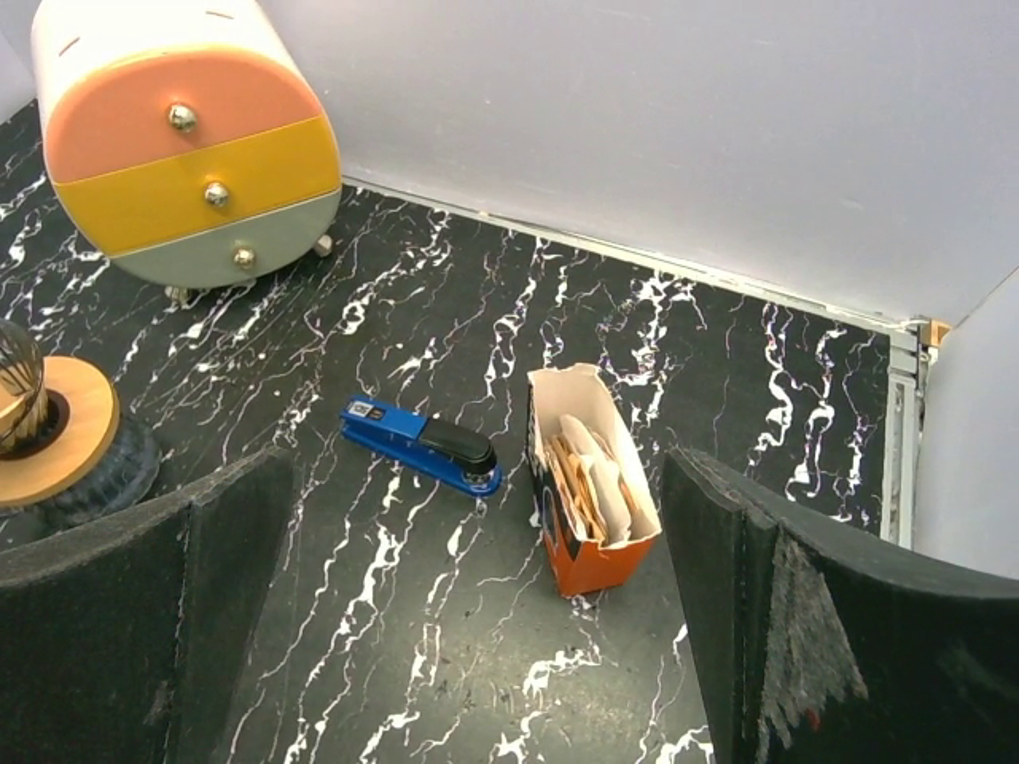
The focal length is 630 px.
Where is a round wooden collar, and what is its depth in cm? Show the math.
Pixel: (34, 478)
Opposite edges: (33, 502), (93, 367)
Apparent size = √((93 - 33)² + (502 - 367)²) = 148 px
Real size ≈ 10.8 cm
Depth = focal length · real size / apparent size = 630 · 10.8 / 148 = 46.0 cm
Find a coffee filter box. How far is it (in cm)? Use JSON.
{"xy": [593, 497], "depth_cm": 42.9}
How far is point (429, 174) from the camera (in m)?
0.740
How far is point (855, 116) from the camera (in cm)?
53.5
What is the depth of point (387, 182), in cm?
75.6
